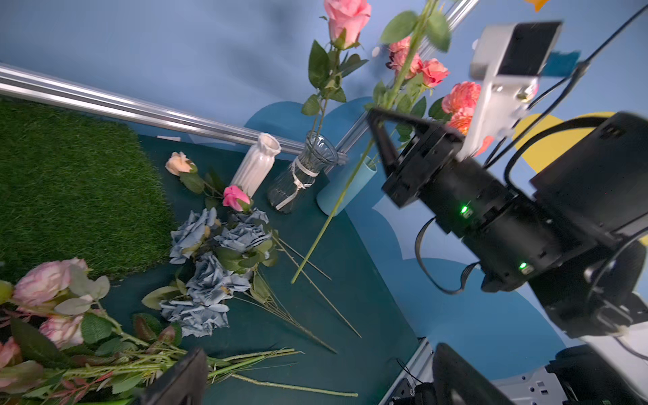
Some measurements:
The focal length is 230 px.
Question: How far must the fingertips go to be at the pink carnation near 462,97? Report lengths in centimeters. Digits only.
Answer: 44.8

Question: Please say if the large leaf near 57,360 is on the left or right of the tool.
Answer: left

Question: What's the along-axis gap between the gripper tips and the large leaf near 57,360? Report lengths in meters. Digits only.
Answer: 0.084

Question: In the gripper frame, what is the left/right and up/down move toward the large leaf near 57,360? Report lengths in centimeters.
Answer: 27.3 to the left / 14.0 down

